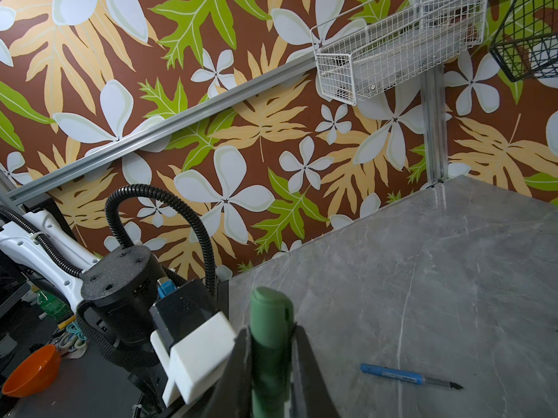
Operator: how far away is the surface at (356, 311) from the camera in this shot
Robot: Approximately 0.451 meters
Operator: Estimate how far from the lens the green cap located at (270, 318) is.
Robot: Approximately 0.083 meters
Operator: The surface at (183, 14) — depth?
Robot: Approximately 0.463 meters
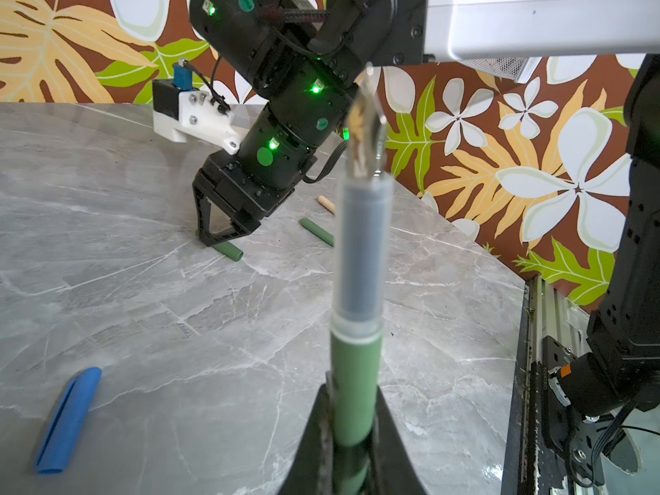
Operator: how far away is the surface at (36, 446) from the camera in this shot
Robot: Approximately 0.188 meters
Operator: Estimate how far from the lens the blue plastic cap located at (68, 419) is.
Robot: Approximately 0.193 meters
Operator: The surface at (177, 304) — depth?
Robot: Approximately 0.280 meters
